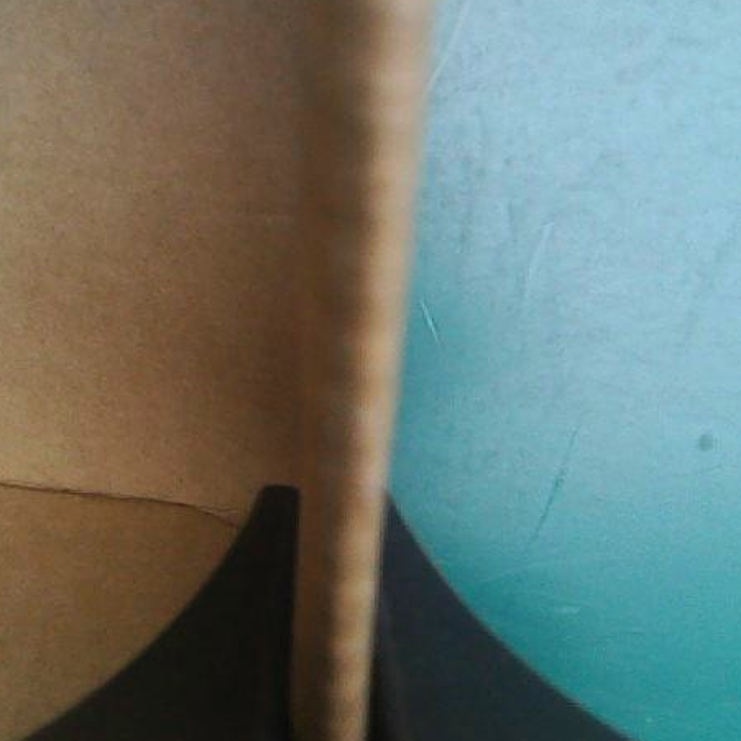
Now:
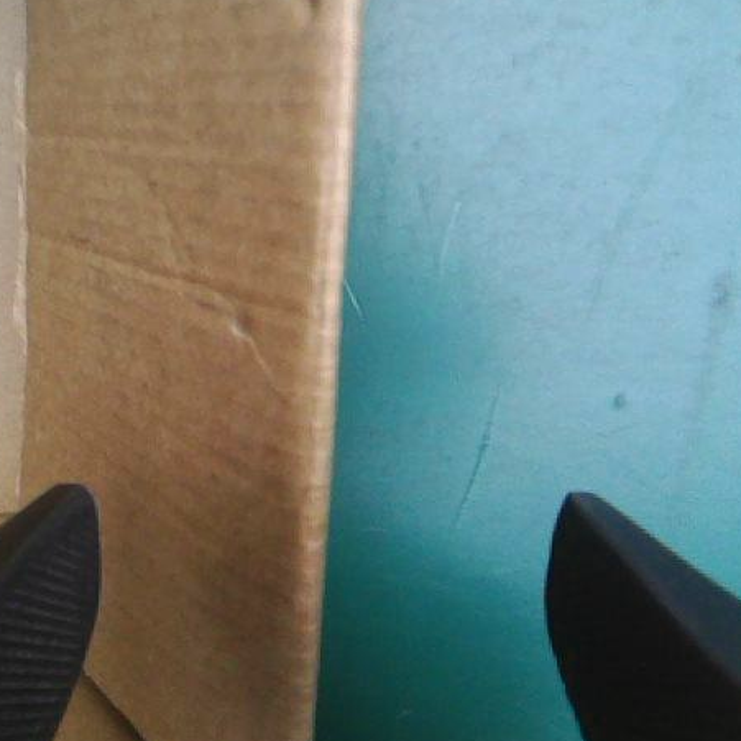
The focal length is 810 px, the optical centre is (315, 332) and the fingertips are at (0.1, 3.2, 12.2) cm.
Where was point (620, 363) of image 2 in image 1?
[709, 402]
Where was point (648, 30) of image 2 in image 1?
out of view
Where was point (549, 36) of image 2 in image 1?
[658, 52]
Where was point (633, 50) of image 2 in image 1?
out of view
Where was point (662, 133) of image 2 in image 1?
out of view
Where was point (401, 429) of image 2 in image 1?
[475, 461]
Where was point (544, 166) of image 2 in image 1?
[643, 190]
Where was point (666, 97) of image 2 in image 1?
out of view
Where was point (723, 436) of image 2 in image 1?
out of view
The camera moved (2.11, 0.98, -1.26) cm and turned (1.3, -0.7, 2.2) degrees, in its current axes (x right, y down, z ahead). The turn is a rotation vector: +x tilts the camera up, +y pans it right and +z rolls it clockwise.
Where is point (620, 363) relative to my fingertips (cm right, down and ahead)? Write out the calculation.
Match in image 1: (709, 402)
Lens distortion: small
Without the rotation = (709, 402) rotated by (-1.3, 0.7, -2.2) degrees = (725, 406)
Disparity in x = 725 - 620 = 105 px
Pixels from centre = 725 - 315 = 410 px
Depth = (focal length * move right - pixels from centre * move ahead) / disparity = (810 * 2.11 - 410 * (-1.26)) / 105 = (1709.1 - (-516.6)) / 105 = 2225.7 / 105 = 21.2 cm
Right of the camera = (x - centre x) * depth / focal length = (620 - 315) * 21.2 / 810 = 8.0 cm
Down from the camera = (y - centre y) * depth / focal length = (363 - 332) * 21.2 / 810 = 0.8 cm
Offset = (right, down, depth) - fingertips = (8.0, 0.8, 21.2) - (0.1, 3.2, 12.2) = (7.9, -2.4, 9.0) cm
Between the fingers? no
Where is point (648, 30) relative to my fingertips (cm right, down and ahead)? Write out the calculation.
Match in image 1: out of view, so can't triangulate
Depth: about 19.9 cm
Right of the camera = (x - centre x) * depth / focal length = (648 - 315) * 19.9 / 810 = 8.2 cm
Down from the camera = (y - centre y) * depth / focal length = (30 - 332) * 19.9 / 810 = -7.4 cm
Offset = (right, down, depth) - fingertips = (8.2, -7.4, 19.9) - (0.1, 3.2, 12.2) = (8.1, -10.6, 7.7) cm
Between the fingers? no
